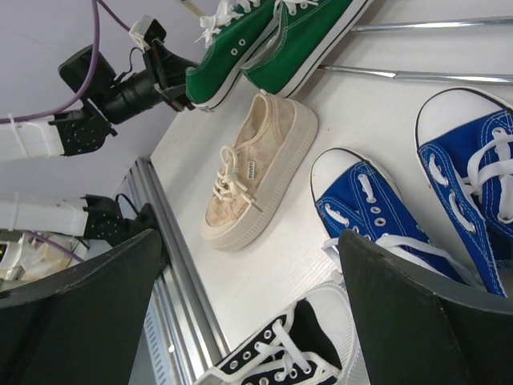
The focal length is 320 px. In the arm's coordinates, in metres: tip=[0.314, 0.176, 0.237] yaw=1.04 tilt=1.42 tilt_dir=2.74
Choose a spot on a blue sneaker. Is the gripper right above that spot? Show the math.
Blue sneaker: at (463, 132)
Spot straight below the gripper: (405, 300)
Error right in the image ≈ 0.093 m
Error up in the image ≈ 0.122 m
Image right, in the arm's axes = (cos(yaw), sin(yaw)) = (cos(1.04), sin(1.04)) = (0.506, 0.862)
Image up, in the arm's axes = (-sin(yaw), cos(yaw)) = (-0.862, 0.506)
Move = error right × image right + error up × image up = 0.093 × (0.506, 0.862) + 0.122 × (-0.862, 0.506) = (-0.058, 0.142) m
Goal = tip + move = (0.314, 0.176) + (-0.058, 0.142) = (0.256, 0.318) m
Length of the move = √((-0.058)² + 0.142²) = 0.153 m
Lined up (within 0.02 m)? 0.153 ≥ 0.02, so no
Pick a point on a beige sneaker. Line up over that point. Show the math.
Beige sneaker: at (275, 138)
Spot straight below the gripper: (405, 300)
Error right in the image ≈ -0.102 m
Error up in the image ≈ 0.211 m
Image right, in the arm's axes = (cos(yaw), sin(yaw)) = (cos(1.04), sin(1.04)) = (0.506, 0.862)
Image up, in the arm's axes = (-sin(yaw), cos(yaw)) = (-0.862, 0.506)
Move = error right × image right + error up × image up = -0.102 × (0.506, 0.862) + 0.211 × (-0.862, 0.506) = (-0.233, 0.019) m
Goal = tip + move = (0.314, 0.176) + (-0.233, 0.019) = (0.081, 0.195) m
Length of the move = √((-0.233)² + 0.019²) = 0.234 m
Lined up before the move (within 0.02 m)? 0.234 ≥ 0.02, so no
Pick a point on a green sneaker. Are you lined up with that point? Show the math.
Green sneaker: at (313, 24)
Spot straight below the gripper: (405, 300)
Error right in the image ≈ -0.015 m
Error up in the image ≈ 0.341 m
Image right, in the arm's axes = (cos(yaw), sin(yaw)) = (cos(1.04), sin(1.04)) = (0.506, 0.862)
Image up, in the arm's axes = (-sin(yaw), cos(yaw)) = (-0.862, 0.506)
Move = error right × image right + error up × image up = -0.015 × (0.506, 0.862) + 0.341 × (-0.862, 0.506) = (-0.302, 0.160) m
Goal = tip + move = (0.314, 0.176) + (-0.302, 0.160) = (0.012, 0.336) m
Length of the move = √((-0.302)² + 0.160²) = 0.342 m
Lined up (within 0.02 m)? 0.342 ≥ 0.02, so no
